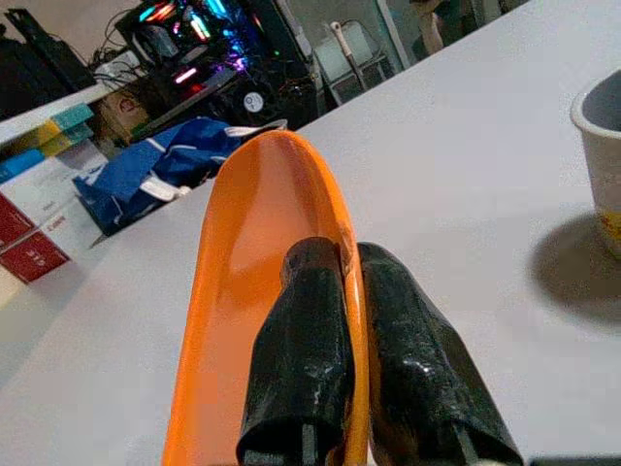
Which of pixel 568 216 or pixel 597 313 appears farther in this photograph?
pixel 568 216

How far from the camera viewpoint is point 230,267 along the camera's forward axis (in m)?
0.196

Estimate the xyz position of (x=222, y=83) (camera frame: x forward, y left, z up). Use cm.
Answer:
(106.1, 24.6, 39.0)

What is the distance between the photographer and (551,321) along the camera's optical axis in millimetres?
198

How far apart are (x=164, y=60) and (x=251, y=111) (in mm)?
415

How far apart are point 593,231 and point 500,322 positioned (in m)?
0.080

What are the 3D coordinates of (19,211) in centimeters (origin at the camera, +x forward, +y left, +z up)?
(82.8, 62.6, 3.3)

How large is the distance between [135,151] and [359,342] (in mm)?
947

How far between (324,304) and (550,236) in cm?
22.6

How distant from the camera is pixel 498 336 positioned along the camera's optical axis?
0.677 ft

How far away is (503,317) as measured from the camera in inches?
8.41

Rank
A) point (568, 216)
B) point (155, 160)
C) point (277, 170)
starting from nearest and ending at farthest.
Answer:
point (277, 170) → point (568, 216) → point (155, 160)

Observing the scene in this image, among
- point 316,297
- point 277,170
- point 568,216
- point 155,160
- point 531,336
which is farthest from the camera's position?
point 155,160

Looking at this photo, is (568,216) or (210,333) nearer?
(210,333)

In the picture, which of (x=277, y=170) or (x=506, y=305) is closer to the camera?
(x=277, y=170)

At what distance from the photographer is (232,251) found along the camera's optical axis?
19.6cm

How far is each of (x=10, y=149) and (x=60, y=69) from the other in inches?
10.12

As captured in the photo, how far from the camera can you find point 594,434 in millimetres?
156

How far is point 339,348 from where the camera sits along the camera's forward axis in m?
0.061

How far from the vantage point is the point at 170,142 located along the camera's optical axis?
35.25 inches

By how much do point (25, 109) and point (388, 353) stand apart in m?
1.140

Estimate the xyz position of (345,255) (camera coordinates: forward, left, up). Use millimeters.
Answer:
(82, -7, -6)

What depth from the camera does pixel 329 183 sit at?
0.329 ft
